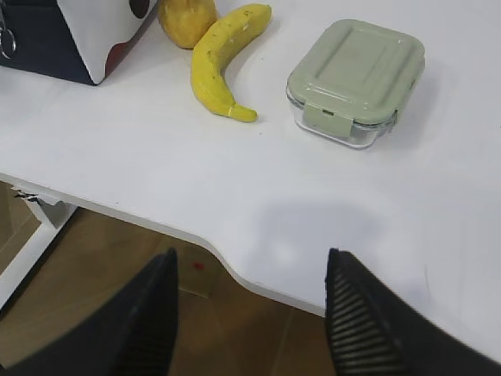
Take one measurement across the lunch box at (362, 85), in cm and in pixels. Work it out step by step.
Real size ~ 10.6 cm
Opposite edges: (304, 56), (404, 106)
Size in pixels = sqrt((404 - 304)**2 + (106 - 56)**2) = 112 px
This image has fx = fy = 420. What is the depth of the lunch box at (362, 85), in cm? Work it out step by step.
Distance = focal length * real size / size in pixels = 420 * 10.6 / 112 = 39.8 cm
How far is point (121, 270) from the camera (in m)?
1.23
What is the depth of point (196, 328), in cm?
114.2
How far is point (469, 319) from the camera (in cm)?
31.8
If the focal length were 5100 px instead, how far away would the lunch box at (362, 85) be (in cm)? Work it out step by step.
Distance = focal length * real size / size in pixels = 5100 * 10.6 / 112 = 482.7 cm
